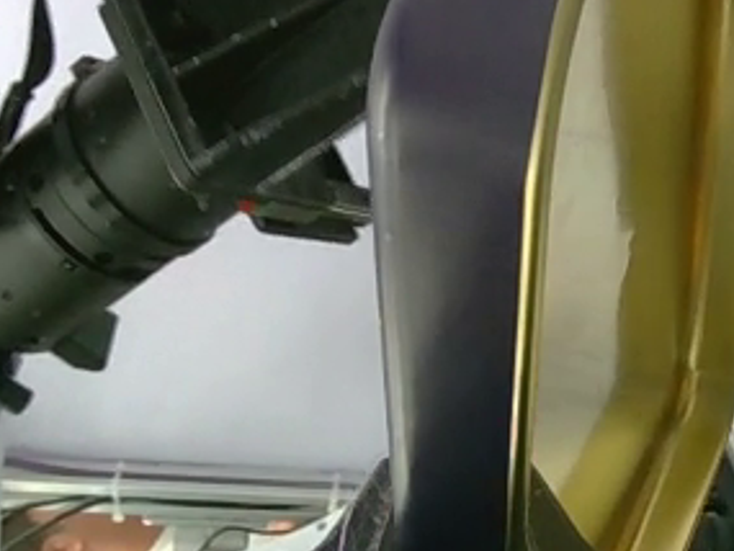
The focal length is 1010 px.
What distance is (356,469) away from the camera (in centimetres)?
82.2

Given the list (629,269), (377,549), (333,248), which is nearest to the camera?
(377,549)

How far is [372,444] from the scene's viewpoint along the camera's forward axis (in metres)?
0.809

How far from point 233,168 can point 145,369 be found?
0.580 meters

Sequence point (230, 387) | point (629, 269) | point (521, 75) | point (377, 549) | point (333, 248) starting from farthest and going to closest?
point (230, 387)
point (333, 248)
point (629, 269)
point (377, 549)
point (521, 75)

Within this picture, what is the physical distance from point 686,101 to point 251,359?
583mm

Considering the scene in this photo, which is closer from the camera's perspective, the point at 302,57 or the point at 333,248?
the point at 302,57

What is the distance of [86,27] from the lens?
2.150 feet

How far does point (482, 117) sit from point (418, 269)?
1.4 cm

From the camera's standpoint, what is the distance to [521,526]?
0.095 meters

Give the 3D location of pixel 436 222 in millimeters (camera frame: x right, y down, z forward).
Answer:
(6, -4, 85)

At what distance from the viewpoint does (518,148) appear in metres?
0.081

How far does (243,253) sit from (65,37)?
18.1 centimetres

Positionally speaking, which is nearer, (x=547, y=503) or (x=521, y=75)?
(x=521, y=75)

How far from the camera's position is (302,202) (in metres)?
0.255

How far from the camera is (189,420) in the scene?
31.66 inches

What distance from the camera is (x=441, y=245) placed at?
0.281ft

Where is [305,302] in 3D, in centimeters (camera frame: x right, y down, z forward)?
(-4.4, 2.0, 74.8)

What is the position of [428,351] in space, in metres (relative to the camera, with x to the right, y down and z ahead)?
(0.006, 0.007, 0.090)

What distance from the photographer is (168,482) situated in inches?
31.87

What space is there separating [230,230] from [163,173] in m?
0.436

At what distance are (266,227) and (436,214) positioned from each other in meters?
0.179

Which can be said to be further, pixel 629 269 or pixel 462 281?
pixel 629 269
